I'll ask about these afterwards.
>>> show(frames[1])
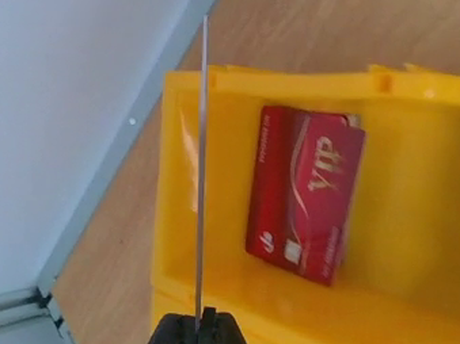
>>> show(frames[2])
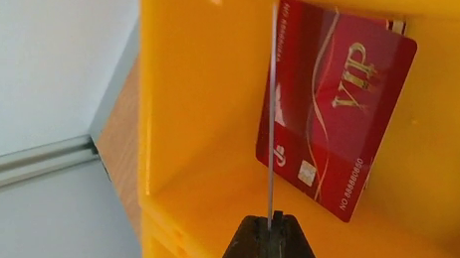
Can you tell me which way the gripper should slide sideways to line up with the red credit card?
Right.
